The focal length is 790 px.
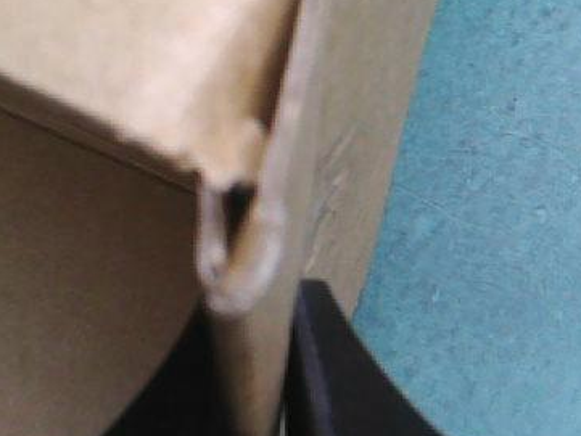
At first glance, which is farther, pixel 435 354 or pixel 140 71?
pixel 435 354

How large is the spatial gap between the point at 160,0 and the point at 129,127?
16mm

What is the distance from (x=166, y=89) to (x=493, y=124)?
0.204 metres

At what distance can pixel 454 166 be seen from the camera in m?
0.264

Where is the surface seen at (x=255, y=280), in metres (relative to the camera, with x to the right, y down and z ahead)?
(-0.004, 0.006, 0.081)

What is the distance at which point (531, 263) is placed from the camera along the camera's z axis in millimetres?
254

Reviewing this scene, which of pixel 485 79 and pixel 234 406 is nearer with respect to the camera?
pixel 234 406

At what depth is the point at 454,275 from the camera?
253mm

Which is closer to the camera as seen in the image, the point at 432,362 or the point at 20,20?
the point at 20,20

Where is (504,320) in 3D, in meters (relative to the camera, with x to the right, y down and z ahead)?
(0.064, 0.030, 0.249)

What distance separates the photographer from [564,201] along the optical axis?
259 mm

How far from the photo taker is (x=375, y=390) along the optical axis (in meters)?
0.091

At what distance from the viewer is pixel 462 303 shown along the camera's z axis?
0.821ft

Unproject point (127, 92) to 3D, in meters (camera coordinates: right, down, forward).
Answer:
(-0.017, -0.013, 0.081)

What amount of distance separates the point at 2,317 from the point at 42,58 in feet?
0.494

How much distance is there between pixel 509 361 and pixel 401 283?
3.8 cm

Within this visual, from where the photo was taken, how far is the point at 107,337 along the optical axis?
21.5cm

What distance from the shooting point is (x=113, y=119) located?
0.080 m

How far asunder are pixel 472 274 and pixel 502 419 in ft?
0.138

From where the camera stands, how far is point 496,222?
25.8cm

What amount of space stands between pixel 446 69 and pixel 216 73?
0.204m
